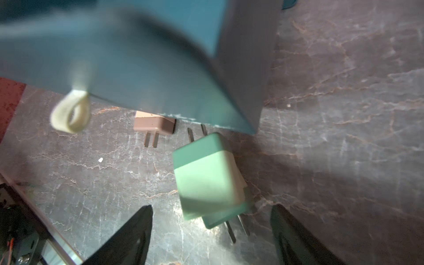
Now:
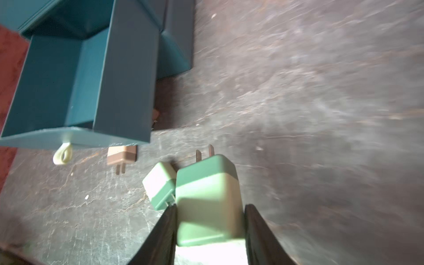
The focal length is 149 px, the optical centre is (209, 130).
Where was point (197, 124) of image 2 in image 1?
[289, 105]
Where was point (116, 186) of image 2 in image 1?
[140, 159]
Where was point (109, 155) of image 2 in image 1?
[138, 116]
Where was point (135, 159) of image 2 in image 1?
[172, 132]
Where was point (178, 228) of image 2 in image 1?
moved
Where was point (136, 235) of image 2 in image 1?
[161, 238]
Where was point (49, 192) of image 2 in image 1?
[58, 138]
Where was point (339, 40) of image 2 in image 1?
out of view
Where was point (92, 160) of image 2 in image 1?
[111, 114]
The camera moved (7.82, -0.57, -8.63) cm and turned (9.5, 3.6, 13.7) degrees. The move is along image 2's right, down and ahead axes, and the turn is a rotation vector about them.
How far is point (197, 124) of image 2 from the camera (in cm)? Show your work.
Same point in image 1: (289, 105)
Lens distortion: small
Corrected for the turn = (289, 105) rotated by (-9.5, -3.6, -13.7) degrees = (271, 114)
Parallax in x = 271 - 197 = 74 px
Pixels from centre = 271 - 209 = 62 px
Depth = (focal length * move right - pixels from centre * move ahead) / parallax = (149 * 7.82 - 62 * (-8.63)) / 74 = (1165.18 - (-535.06)) / 74 = 1700.24 / 74 = 23.0 cm
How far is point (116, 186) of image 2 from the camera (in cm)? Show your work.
Same point in image 1: (140, 159)
Lens distortion: small
Corrected for the turn = (140, 159) rotated by (-9.5, -3.6, -13.7) degrees = (137, 205)
Parallax in x = 137 - 116 = 21 px
Pixels from centre = 137 - 209 = -72 px
Depth = (focal length * move right - pixels from centre * move ahead) / parallax = (149 * 7.82 - (-72) * (-8.63)) / 21 = (1165.18 - 621.36) / 21 = 543.82 / 21 = 25.9 cm
